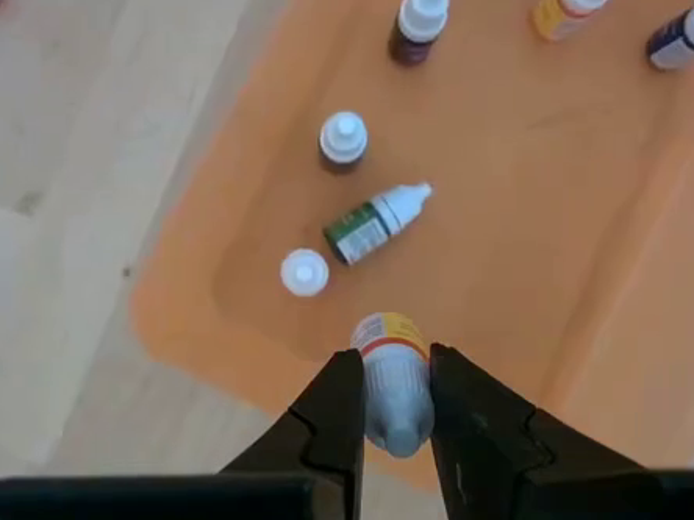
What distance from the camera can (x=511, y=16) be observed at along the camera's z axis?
23.2cm

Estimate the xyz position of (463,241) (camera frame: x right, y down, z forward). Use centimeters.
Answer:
(5.2, -0.8, 23.0)

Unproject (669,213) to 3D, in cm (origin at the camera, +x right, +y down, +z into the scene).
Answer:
(15.0, -2.2, 23.6)

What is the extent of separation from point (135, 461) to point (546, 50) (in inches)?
10.28

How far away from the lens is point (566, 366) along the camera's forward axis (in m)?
0.232

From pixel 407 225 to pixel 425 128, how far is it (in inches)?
1.75

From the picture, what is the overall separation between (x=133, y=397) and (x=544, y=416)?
0.639ft

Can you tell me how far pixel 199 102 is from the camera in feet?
0.729

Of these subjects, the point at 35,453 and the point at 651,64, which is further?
the point at 651,64

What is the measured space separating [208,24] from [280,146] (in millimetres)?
62

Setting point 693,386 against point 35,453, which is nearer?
point 35,453

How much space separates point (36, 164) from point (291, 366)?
0.141 meters

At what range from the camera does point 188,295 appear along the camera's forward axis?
22.1cm

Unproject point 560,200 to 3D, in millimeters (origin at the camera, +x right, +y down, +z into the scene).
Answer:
(98, -27, 233)

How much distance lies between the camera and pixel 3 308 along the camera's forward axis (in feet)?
0.707

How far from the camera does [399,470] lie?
0.742 ft

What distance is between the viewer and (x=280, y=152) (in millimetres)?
225

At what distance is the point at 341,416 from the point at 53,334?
193 millimetres

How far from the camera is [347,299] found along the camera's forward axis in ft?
0.741

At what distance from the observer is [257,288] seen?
8.78 inches
